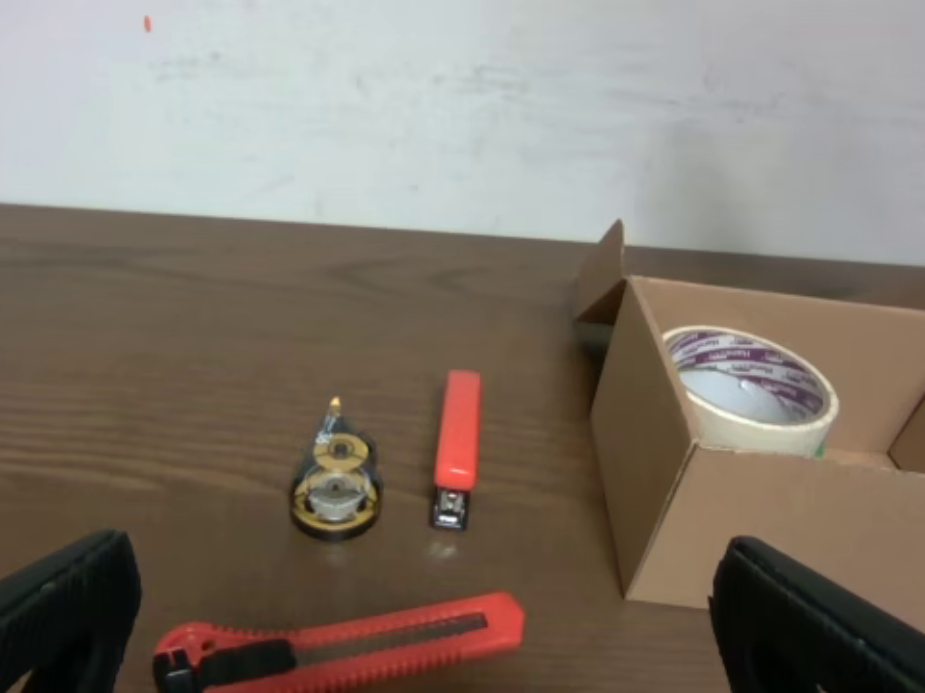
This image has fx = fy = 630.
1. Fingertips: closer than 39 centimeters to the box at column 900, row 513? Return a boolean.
true
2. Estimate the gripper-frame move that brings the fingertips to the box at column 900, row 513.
18.2 centimeters right; 8.8 centimeters down; 11.4 centimeters forward
